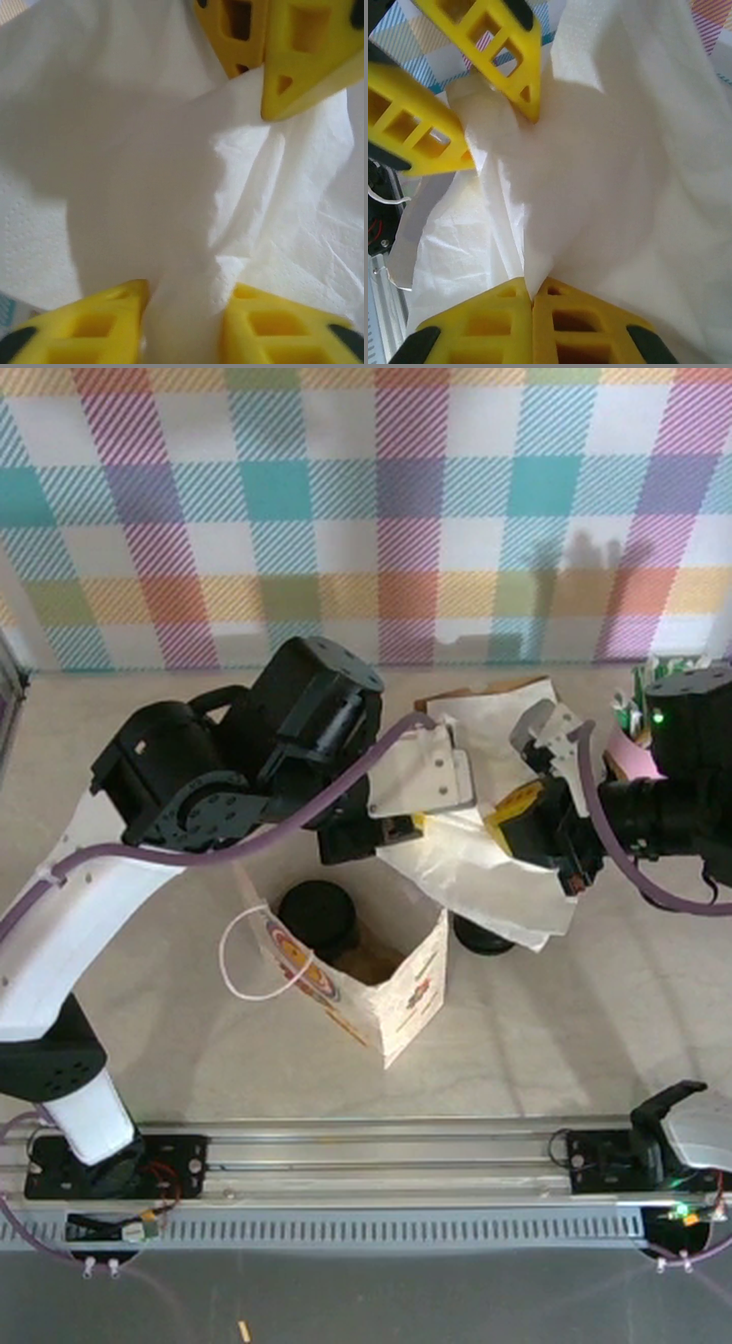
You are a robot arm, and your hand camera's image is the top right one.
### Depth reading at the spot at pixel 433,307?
About 0.121 m from the camera.

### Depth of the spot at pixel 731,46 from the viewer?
About 0.645 m from the camera.

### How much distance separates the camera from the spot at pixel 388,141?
The camera is 0.095 m from the spot at pixel 388,141.

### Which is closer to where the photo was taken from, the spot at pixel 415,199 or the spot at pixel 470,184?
Looks like the spot at pixel 470,184.

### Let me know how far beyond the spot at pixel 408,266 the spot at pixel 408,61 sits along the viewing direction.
It's 0.462 m farther away.

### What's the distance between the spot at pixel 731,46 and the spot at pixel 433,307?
About 0.753 m.

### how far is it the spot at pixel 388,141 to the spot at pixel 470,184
roughly 0.037 m

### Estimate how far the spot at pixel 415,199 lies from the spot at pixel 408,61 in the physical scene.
My estimate is 0.584 m.

